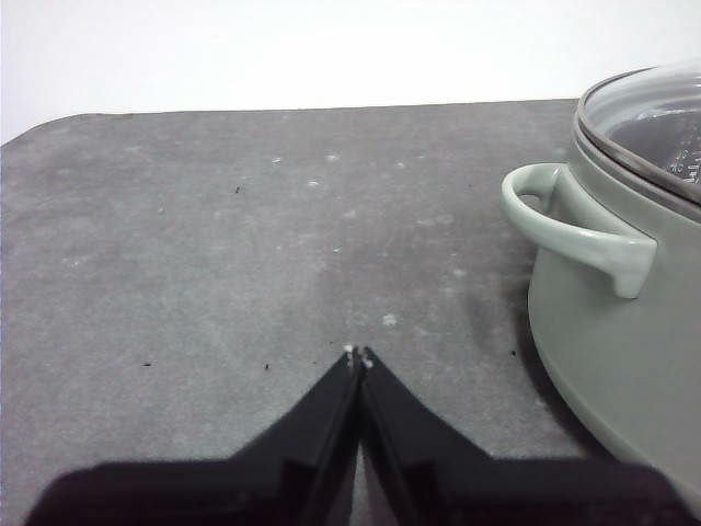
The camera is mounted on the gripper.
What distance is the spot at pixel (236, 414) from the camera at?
roughly 10.6 inches
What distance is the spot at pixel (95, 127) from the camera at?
roughly 27.4 inches
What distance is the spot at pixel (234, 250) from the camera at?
roughly 16.1 inches
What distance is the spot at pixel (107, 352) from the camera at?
roughly 12.3 inches
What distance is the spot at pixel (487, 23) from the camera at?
roughly 26.8 inches
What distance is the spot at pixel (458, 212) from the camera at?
roughly 17.6 inches
